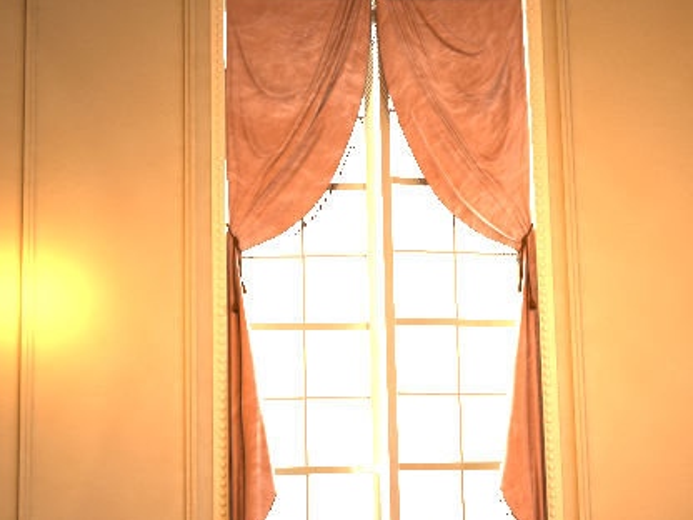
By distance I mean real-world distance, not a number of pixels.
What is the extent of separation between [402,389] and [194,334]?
3.00 ft

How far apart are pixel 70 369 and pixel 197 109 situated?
123cm

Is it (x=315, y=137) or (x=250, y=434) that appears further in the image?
(x=315, y=137)

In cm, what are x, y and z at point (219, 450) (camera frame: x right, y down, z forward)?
(-51, 77, 599)

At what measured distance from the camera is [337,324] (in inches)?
252

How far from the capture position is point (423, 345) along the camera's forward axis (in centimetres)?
632

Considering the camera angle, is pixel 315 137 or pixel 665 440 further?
pixel 315 137

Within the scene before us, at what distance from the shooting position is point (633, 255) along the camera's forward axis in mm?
6153

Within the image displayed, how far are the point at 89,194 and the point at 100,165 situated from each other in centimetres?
13

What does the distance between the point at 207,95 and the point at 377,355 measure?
1.31m

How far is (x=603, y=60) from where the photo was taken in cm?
636

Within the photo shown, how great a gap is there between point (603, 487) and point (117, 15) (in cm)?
280

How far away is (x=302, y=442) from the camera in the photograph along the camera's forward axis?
20.6 feet

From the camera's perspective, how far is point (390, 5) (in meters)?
6.55

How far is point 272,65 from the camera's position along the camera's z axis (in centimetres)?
640

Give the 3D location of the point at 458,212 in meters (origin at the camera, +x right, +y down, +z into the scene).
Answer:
(0.48, -0.20, 6.35)

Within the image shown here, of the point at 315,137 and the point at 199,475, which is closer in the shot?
the point at 199,475

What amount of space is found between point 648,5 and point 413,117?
1119 millimetres

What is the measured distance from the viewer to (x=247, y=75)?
638cm

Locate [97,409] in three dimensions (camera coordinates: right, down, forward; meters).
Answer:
(-0.98, 0.59, 5.88)

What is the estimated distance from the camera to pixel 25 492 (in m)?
5.68
